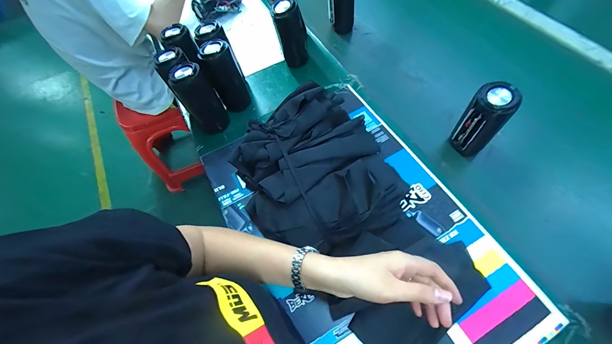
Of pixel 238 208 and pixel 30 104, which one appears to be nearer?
pixel 238 208

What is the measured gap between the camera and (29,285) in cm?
15.8

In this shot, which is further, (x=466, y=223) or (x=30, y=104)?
(x=30, y=104)

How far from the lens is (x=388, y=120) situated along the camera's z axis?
1.872 ft

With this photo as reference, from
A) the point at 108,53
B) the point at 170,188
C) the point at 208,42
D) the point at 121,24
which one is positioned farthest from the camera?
the point at 170,188

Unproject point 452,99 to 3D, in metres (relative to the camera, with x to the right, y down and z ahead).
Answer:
(0.332, -0.165, 0.596)

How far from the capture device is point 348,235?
1.347ft

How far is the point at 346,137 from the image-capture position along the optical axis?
1.508ft

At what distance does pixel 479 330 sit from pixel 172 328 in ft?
1.335

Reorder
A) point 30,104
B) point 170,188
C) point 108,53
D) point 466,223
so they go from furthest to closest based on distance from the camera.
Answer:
1. point 30,104
2. point 170,188
3. point 108,53
4. point 466,223

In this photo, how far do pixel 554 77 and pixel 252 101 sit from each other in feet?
2.189

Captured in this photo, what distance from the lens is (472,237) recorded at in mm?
435

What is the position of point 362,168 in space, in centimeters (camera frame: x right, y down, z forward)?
(9.0, -0.5, 42.0)

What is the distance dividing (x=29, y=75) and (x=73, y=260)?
1659mm

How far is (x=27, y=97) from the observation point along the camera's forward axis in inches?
53.09

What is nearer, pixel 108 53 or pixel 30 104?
pixel 108 53

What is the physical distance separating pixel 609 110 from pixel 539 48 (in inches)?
7.71

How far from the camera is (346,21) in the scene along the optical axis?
68.1 cm

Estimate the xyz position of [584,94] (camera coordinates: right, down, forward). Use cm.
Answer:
(58.4, -16.2, 55.4)

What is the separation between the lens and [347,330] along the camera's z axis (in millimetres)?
390

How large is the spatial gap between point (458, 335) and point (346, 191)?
25.4 cm

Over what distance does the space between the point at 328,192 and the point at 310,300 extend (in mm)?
171

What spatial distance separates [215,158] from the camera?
53.5cm
